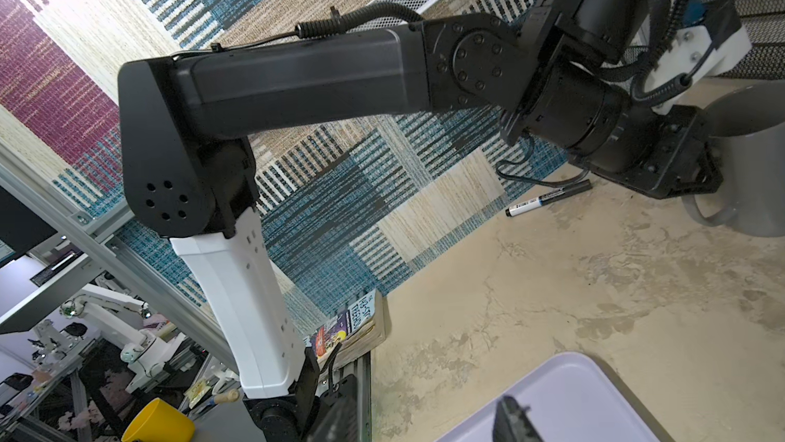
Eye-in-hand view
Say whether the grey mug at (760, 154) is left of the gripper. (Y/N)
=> N
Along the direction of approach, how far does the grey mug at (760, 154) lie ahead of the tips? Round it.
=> 22 cm
